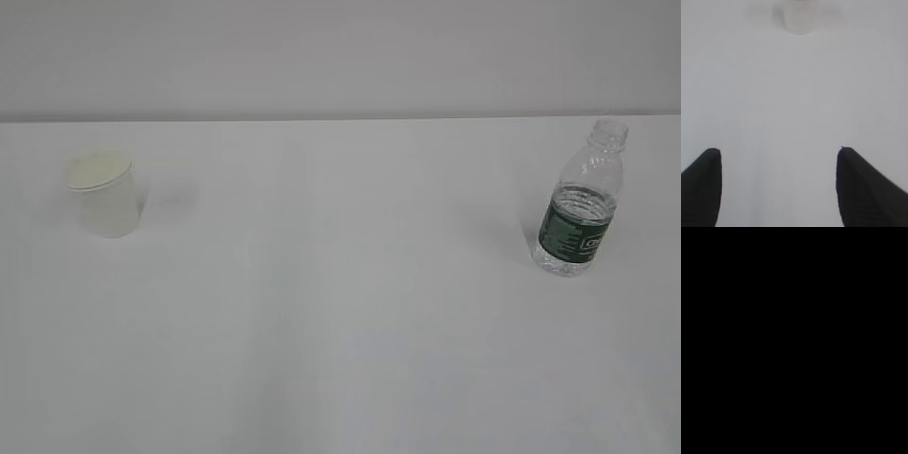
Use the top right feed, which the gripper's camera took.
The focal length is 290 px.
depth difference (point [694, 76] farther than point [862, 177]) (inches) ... 13.5
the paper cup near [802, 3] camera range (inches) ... 18.0
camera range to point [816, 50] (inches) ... 19.5
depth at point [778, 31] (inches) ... 20.3
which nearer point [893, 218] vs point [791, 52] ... point [893, 218]
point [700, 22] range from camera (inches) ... 20.3
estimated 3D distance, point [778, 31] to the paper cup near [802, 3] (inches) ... 3.1
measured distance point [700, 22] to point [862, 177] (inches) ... 19.7
